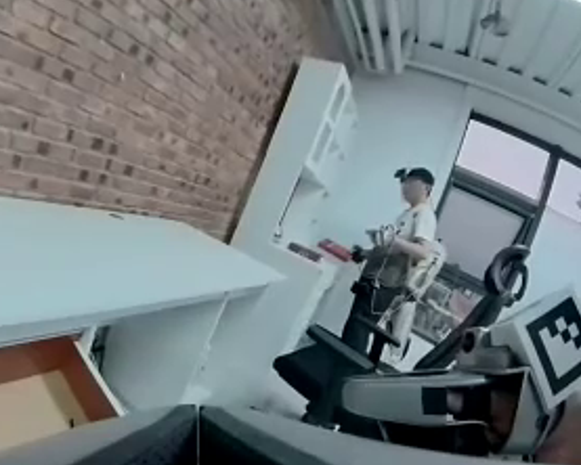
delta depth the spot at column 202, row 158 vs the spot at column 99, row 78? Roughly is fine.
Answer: 0.7 metres.
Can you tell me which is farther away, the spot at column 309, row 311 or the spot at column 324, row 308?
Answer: The spot at column 324, row 308.
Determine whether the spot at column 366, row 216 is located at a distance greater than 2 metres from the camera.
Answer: Yep.
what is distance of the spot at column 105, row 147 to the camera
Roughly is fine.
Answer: 1.0 metres.
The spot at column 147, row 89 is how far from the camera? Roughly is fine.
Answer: 1.0 metres.
